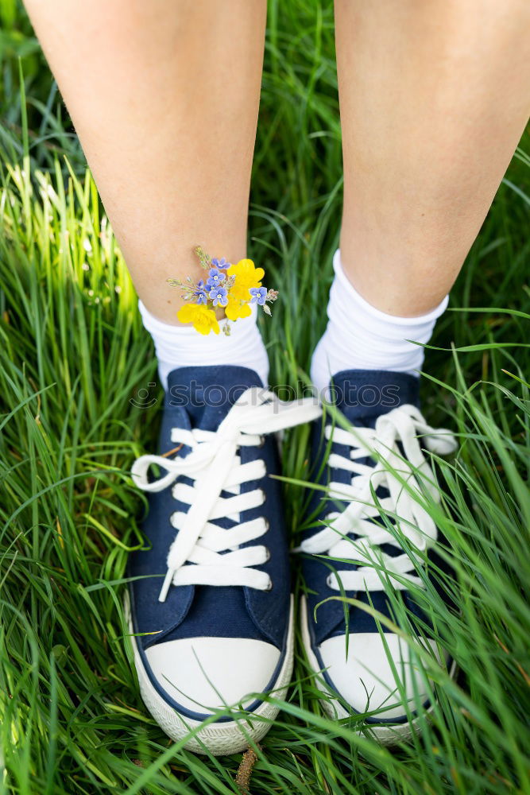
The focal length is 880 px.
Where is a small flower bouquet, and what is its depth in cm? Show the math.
Pixel: (222, 292)
Edge pixels: (179, 309), (276, 290)
Size in the image = √((276 − 179)² + (309 − 290)²) = 99 px
Real size ≈ 5.8 cm
Depth = focal length × real size / size in the image = 880 × 5.8 / 99 = 51.6 cm
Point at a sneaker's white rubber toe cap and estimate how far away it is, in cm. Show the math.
Pixel: (212, 671)
Edge pixels: (152, 672), (274, 669)
Size in the image = √((274 − 152)² + (672 − 669)²) = 122 px
Real size ≈ 7.2 cm
Depth = focal length × real size / size in the image = 880 × 7.2 / 122 = 51.9 cm
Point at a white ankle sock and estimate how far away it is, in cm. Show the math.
Pixel: (368, 335)
Edge pixels: (325, 333), (430, 338)
Size in the image = √((430 − 325)² + (338 − 333)²) = 105 px
Real size ≈ 6.7 cm
Depth = focal length × real size / size in the image = 880 × 6.7 / 105 = 56.2 cm
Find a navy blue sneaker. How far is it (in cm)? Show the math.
Pixel: (214, 560)
Edge pixels: (208, 748), (221, 366)
Size in the image = √((221 − 208)² + (748 − 366)²) = 382 px
Real size ≈ 23.8 cm
Depth = focal length × real size / size in the image = 880 × 23.8 / 382 = 54.8 cm
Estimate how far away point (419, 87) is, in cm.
44.4
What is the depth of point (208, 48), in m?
0.436
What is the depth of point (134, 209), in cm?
47.6
